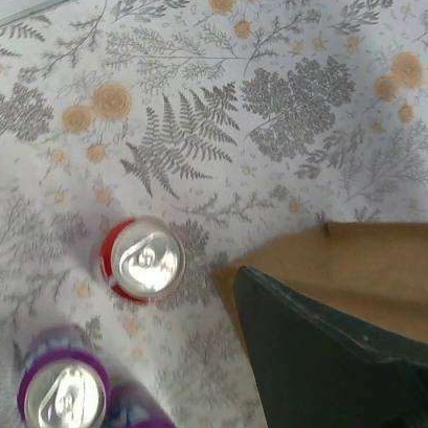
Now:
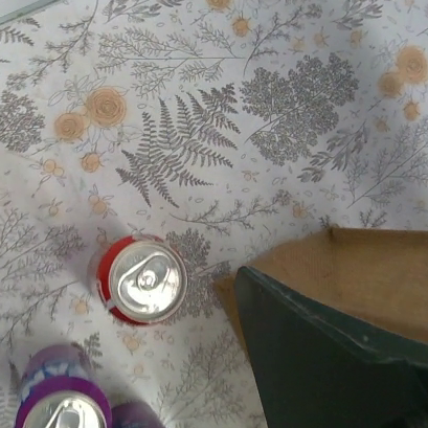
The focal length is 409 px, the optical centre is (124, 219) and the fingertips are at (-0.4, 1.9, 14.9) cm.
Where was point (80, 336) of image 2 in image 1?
[81, 319]
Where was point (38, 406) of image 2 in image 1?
[40, 375]
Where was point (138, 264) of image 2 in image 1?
[139, 242]
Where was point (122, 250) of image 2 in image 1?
[124, 229]
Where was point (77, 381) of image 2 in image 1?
[79, 354]
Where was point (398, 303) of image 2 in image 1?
[386, 289]
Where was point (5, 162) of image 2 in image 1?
[15, 150]
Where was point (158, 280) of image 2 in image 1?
[157, 260]
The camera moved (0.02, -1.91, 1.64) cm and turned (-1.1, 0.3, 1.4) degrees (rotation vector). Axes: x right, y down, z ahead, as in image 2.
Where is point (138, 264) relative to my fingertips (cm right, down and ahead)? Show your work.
In image 1: (139, 242)
Lens distortion: small
Corrected for the turn = (139, 242) rotated by (1.1, -0.3, -1.4) degrees = (137, 234)
Disparity in y = 234 - 264 = -30 px
Pixels from centre = 234 - 219 = 15 px
Depth = (focal length × move down - pixels from centre × move ahead) / disparity = (409 × (-1.91) - 15 × 1.64) / (-30) = (-781.19 - 24.6) / (-30) = -805.79 / (-30) = 26.9 cm
Right of the camera = (x - centre x) × depth / focal length = (138 - 124) × 26.9 / 409 = 0.9 cm
Down from the camera = (y - centre y) × depth / focal length = (264 - 219) × 26.9 / 409 = 3.0 cm
From the fingertips = (right, down, depth) - fingertips = (0.9, 3.0, 26.9) - (-0.4, 1.9, 14.9) = (1.3, 1.1, 12.0) cm
Would the fingertips close on that exact spot? no
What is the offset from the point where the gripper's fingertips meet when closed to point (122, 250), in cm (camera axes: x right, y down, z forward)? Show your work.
In image 1: (124, 229)
Lens distortion: small
Corrected for the turn = (124, 229) rotated by (1.1, -0.3, -1.4) degrees = (122, 221)
Disparity in y = 221 - 250 = -29 px
Pixels from centre = 221 - 219 = 2 px
Depth = (focal length × move down - pixels from centre × move ahead) / disparity = (409 × (-1.91) - 2 × 1.64) / (-29) = (-781.19 - 3.28) / (-29) = -784.47 / (-29) = 27.1 cm
Right of the camera = (x - centre x) × depth / focal length = (122 - 124) × 27.1 / 409 = -0.1 cm
Down from the camera = (y - centre y) × depth / focal length = (250 - 219) × 27.1 / 409 = 2.1 cm
From the fingertips = (right, down, depth) - fingertips = (-0.1, 2.1, 27.1) - (-0.4, 1.9, 14.9) = (0.3, 0.2, 12.2) cm
Would the fingertips close on that exact spot? no
